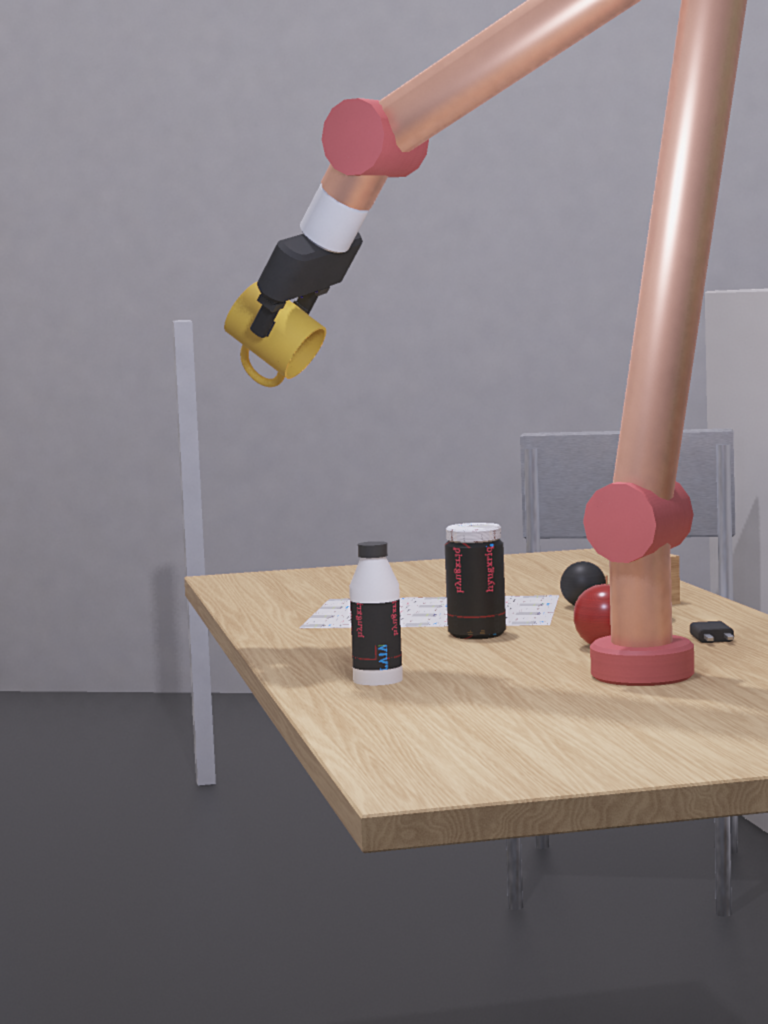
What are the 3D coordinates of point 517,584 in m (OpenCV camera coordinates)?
(0.177, 0.096, 2.486)

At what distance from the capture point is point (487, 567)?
209.2 centimetres

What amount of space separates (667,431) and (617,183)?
336.4cm

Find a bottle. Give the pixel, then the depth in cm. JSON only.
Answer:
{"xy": [375, 618], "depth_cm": 187.1}

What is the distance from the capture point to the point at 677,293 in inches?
69.93

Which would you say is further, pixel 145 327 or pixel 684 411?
pixel 145 327

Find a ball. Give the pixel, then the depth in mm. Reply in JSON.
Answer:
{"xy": [580, 579], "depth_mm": 2259}

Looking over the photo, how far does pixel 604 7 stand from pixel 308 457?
3584mm

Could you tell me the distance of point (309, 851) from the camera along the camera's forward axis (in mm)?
3869

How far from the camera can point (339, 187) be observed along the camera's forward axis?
1963 millimetres

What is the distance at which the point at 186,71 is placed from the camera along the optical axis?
5270 mm

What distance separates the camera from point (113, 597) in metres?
5.509

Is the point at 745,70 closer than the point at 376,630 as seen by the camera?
No

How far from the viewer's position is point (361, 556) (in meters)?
1.880

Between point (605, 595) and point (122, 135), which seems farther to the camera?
point (122, 135)

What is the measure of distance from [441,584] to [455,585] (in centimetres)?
41.1

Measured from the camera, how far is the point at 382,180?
1.967m

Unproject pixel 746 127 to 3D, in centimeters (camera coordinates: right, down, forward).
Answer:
(96.2, -102.0, 496.4)

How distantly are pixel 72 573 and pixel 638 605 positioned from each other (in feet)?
12.710
